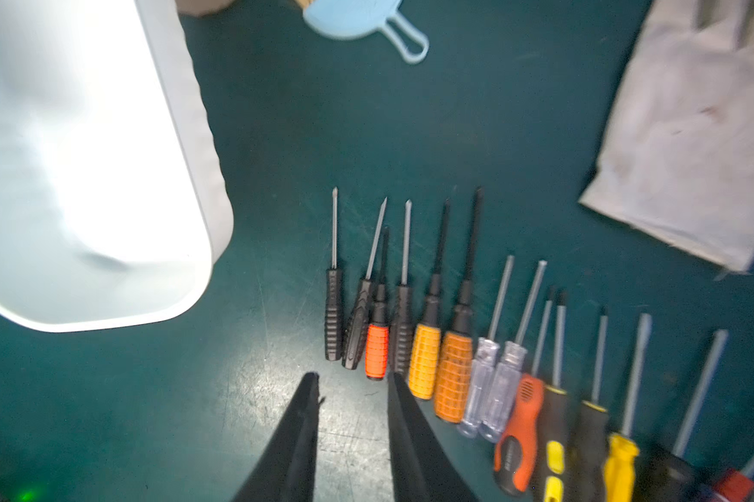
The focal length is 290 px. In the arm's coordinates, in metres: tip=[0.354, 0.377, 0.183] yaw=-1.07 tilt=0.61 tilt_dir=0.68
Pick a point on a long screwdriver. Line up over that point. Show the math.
Long screwdriver: at (457, 346)
Where the gripper would land: (373, 325)
Gap right in the picture ≈ 0.069 m
Gap up in the picture ≈ -0.013 m
Picture right, in the arm's axes = (cos(yaw), sin(yaw)) = (cos(-1.07), sin(-1.07)) = (0.480, -0.877)
Picture up, in the arm's axes = (-sin(yaw), cos(yaw)) = (0.877, 0.480)
Move = gap right * picture right + gap up * picture up = 0.069 * (0.480, -0.877) + (-0.013) * (0.877, 0.480) = (0.022, -0.067) m
New position = tip + move = (0.354, 0.377) + (0.022, -0.067) = (0.376, 0.310) m
Distance to move = sqrt(0.022^2 + (-0.067)^2) = 0.071 m
Lined up to begin with (within 0.02 m)? 0.071 >= 0.02, so no
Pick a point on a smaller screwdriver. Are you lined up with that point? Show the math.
Smaller screwdriver: at (333, 316)
Where the gripper would land: (373, 325)
Gap right in the picture ≈ -0.034 m
Gap up in the picture ≈ 0.006 m
Picture right, in the arm's axes = (cos(yaw), sin(yaw)) = (cos(-1.07), sin(-1.07)) = (0.480, -0.877)
Picture up, in the arm's axes = (-sin(yaw), cos(yaw)) = (0.877, 0.480)
Move = gap right * picture right + gap up * picture up = -0.034 * (0.480, -0.877) + 0.006 * (0.877, 0.480) = (-0.011, 0.033) m
New position = tip + move = (0.354, 0.377) + (-0.011, 0.033) = (0.343, 0.410) m
Distance to move = sqrt((-0.011)^2 + 0.033^2) = 0.035 m
Lined up (within 0.02 m)? 0.035 >= 0.02, so no
